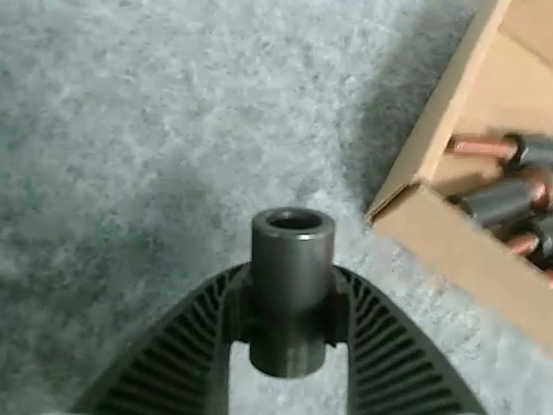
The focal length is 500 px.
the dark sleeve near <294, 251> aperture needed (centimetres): 2
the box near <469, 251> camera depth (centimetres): 17
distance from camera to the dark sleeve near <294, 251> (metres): 0.11
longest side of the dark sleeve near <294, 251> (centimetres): 4
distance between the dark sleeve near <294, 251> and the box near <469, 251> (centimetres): 9
